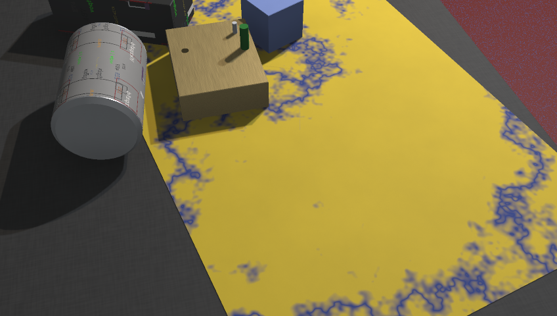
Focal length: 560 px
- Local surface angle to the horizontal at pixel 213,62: 0°
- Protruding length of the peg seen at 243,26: 2.5 centimetres
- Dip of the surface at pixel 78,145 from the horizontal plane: 90°
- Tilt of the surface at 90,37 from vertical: 82°
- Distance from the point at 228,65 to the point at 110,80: 12.2 centimetres
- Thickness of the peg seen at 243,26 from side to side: 0.9 centimetres
